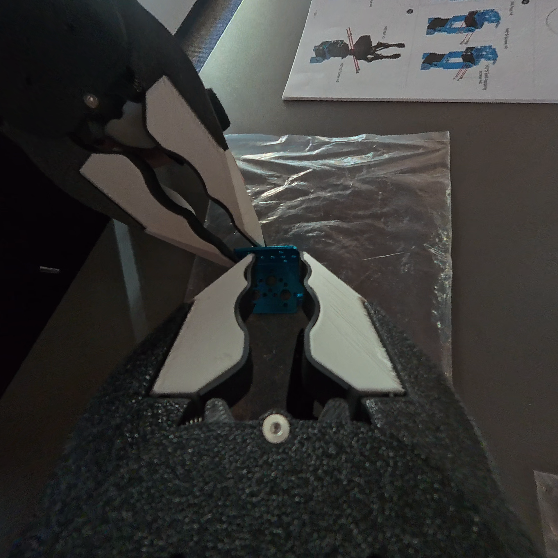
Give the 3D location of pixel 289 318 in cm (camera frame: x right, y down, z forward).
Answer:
(0.7, 2.7, 15.7)

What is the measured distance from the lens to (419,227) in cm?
15.8

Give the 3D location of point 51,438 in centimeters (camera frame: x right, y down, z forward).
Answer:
(-15.9, 11.2, 16.4)

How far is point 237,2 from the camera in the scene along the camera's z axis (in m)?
1.495

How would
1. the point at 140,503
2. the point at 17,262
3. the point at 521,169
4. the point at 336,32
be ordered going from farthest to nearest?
the point at 336,32 > the point at 17,262 > the point at 521,169 > the point at 140,503

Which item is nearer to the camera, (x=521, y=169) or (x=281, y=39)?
(x=521, y=169)

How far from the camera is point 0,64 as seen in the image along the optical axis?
99 mm

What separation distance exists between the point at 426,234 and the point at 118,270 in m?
0.235

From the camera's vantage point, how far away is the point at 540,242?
0.464ft

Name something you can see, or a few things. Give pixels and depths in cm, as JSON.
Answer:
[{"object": "bag", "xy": [347, 211], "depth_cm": 17.0}, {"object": "bracket", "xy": [273, 285], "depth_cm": 15.6}, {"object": "white instruction sheet", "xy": [423, 60], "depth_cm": 19.3}]

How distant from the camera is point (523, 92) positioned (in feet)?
0.554

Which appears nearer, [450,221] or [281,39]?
[450,221]

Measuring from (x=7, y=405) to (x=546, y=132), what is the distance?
43.3 cm

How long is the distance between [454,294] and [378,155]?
11.3cm

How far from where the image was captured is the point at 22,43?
0.320 ft

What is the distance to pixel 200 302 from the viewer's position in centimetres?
9.4

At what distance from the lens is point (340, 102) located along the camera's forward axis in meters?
0.200

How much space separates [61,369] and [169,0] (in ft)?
7.336
